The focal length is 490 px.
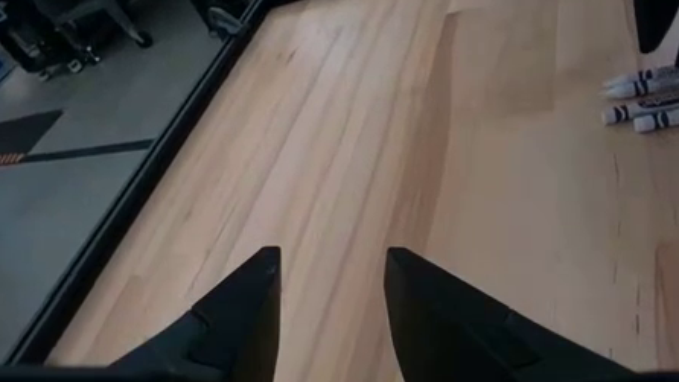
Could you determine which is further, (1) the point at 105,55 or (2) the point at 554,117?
(1) the point at 105,55

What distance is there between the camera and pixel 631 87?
0.313 metres

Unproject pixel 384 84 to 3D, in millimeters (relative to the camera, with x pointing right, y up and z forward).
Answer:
(37, 92, 430)

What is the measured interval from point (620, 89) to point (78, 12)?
3.807 meters

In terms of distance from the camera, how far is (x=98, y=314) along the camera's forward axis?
1.208 feet

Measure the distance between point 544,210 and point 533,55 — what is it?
148 mm

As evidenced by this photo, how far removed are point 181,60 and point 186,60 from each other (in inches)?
2.11

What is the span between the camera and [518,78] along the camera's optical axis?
36.8cm

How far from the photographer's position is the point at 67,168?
255.8 cm

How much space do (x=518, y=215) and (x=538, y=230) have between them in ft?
0.050

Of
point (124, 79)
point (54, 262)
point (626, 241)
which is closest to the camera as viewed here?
point (626, 241)

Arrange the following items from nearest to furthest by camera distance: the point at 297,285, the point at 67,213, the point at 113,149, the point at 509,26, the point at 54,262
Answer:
the point at 297,285 → the point at 509,26 → the point at 54,262 → the point at 67,213 → the point at 113,149

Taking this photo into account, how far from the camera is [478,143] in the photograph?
0.339 m

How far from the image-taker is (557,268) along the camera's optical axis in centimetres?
25.9

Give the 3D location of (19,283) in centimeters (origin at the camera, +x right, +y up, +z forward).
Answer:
(-137.4, -40.0, 198.3)

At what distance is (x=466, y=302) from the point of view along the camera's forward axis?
0.080 meters

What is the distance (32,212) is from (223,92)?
7.655 ft

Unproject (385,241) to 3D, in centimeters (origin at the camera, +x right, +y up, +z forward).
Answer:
(2.8, -3.1, 31.3)

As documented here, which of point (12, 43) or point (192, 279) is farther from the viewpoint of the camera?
point (12, 43)

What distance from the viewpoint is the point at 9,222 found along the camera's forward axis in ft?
7.842

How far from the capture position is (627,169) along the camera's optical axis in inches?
11.17

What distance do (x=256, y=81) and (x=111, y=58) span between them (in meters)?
3.502

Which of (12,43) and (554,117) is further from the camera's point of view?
(12,43)
